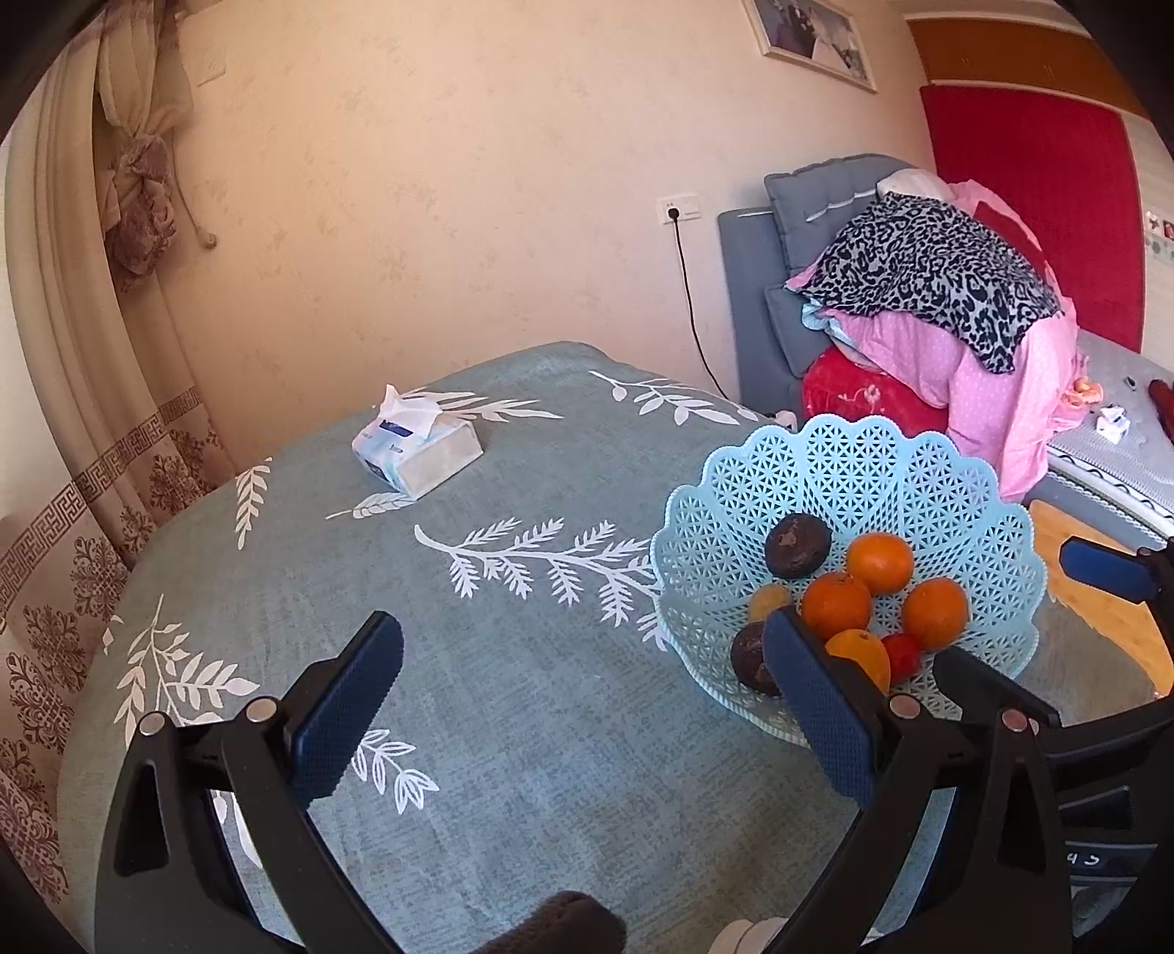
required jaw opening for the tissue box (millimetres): 89
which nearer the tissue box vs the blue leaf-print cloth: blue leaf-print cloth
